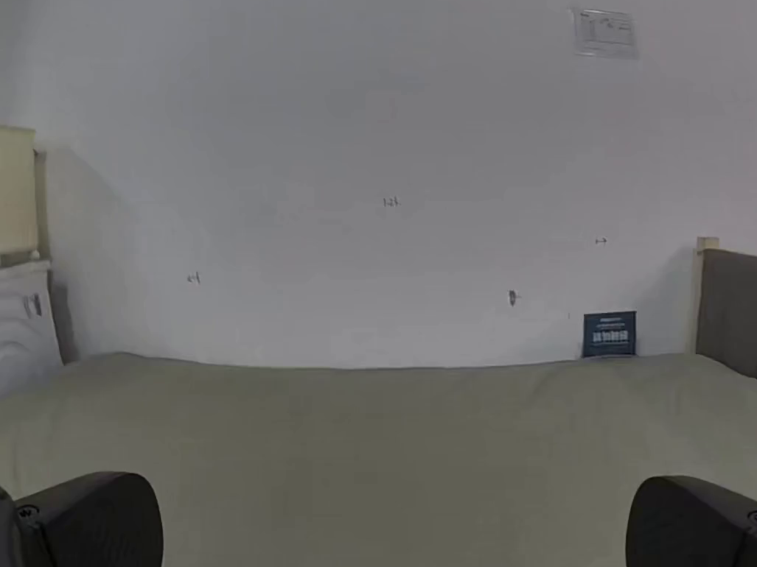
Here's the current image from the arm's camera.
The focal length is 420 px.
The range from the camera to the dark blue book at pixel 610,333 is 45.3 in.
